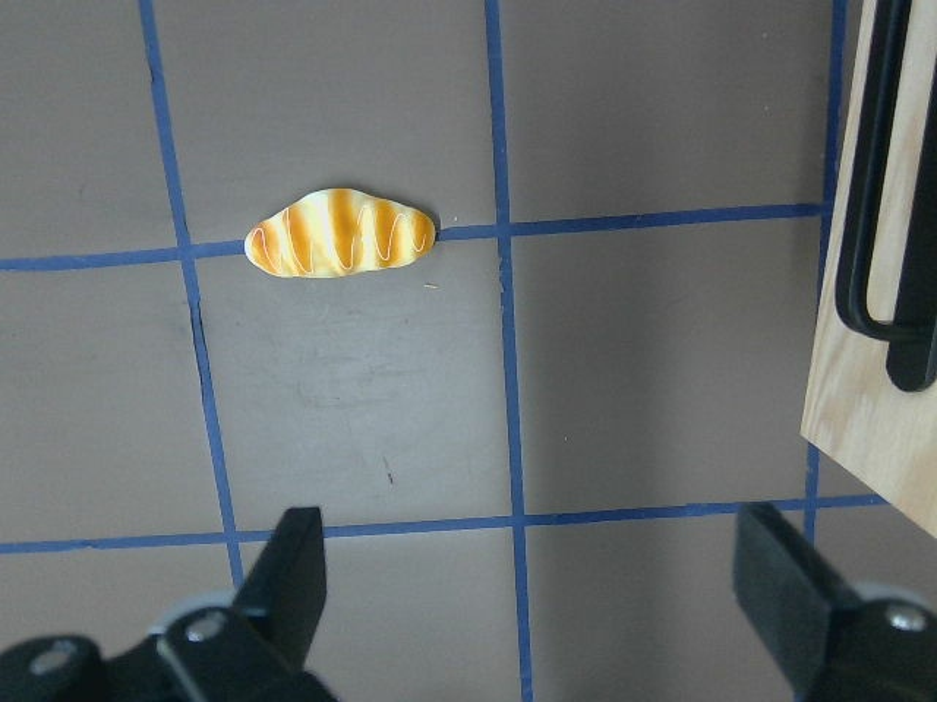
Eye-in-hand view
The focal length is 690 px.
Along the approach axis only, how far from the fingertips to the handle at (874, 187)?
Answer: 0.142 m.
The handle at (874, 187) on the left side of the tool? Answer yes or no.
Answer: No.
